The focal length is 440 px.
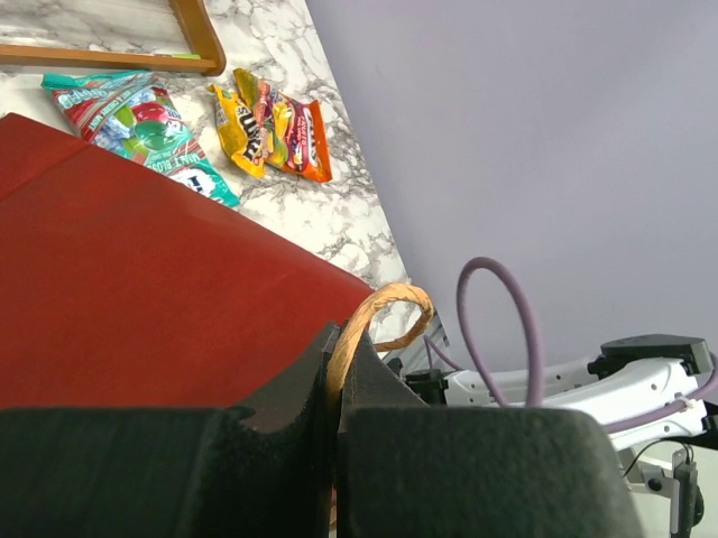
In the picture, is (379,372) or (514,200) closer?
(379,372)

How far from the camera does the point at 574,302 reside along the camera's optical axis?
0.80 metres

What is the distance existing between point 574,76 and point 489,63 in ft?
0.46

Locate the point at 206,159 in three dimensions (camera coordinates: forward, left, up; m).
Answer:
(0.490, 0.175, 0.129)

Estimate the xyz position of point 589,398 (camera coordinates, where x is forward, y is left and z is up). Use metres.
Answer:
(0.352, -0.183, -0.100)

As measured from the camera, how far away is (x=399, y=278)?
2.829 feet

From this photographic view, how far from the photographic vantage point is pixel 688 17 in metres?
0.62

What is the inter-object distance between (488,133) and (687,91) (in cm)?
29.2

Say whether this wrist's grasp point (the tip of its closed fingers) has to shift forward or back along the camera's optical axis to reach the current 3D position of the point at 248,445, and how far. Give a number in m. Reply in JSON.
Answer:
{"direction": "back", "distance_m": 0.109}

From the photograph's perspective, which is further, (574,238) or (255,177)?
(574,238)

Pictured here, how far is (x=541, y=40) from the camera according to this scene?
0.71 m

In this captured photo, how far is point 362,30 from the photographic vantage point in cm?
83.5

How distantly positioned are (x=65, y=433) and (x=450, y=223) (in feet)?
2.83

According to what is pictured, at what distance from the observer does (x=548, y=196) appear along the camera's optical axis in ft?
2.53

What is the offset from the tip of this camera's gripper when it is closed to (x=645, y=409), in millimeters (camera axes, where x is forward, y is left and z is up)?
(209, -240, -92)

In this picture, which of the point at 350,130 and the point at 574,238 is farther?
the point at 350,130

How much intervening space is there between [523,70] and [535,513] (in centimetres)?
83.1

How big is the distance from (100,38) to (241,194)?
0.712ft

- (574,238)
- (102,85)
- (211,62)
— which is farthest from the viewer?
(574,238)

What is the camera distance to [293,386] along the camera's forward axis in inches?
3.50

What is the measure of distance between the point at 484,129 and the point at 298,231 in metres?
0.40

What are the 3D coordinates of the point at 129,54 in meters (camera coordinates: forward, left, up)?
(0.443, 0.238, 0.225)

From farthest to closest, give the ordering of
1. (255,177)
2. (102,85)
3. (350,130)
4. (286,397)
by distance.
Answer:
1. (350,130)
2. (255,177)
3. (102,85)
4. (286,397)

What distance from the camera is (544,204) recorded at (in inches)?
30.59

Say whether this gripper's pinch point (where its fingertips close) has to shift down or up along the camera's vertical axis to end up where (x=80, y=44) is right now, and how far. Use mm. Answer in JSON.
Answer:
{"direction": "up", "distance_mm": 248}

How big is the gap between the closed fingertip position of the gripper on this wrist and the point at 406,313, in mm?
710

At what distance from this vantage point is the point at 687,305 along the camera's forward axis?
0.72 meters
